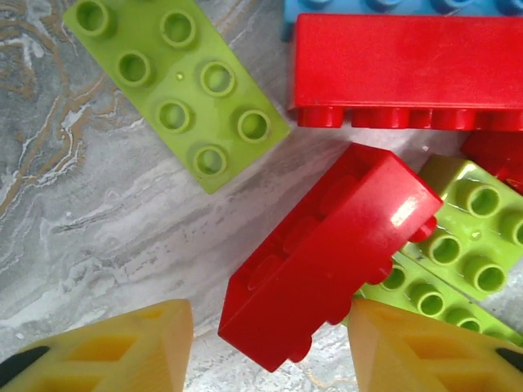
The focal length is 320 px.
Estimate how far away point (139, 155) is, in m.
0.104
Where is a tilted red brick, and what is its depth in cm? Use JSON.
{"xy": [327, 254], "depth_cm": 7.7}
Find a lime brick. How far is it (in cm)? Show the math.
Position in the image: (176, 91)
Edge pixels: (135, 107), (221, 35)
Size in pixels = √((221 - 135)² + (107 - 35)²) = 112 px
Real size ≈ 3.1 cm
Depth = focal length × real size / size in pixels = 320 × 3.1 / 112 = 8.9 cm
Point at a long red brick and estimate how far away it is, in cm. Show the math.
Position in the image: (409, 69)
Edge pixels: (406, 127), (408, 16)
Size in pixels = √((408 - 406)² + (127 - 16)²) = 111 px
Real size ≈ 2.4 cm
Depth = focal length × real size / size in pixels = 320 × 2.4 / 111 = 6.9 cm
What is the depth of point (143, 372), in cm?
6.1
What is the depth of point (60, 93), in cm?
10.0
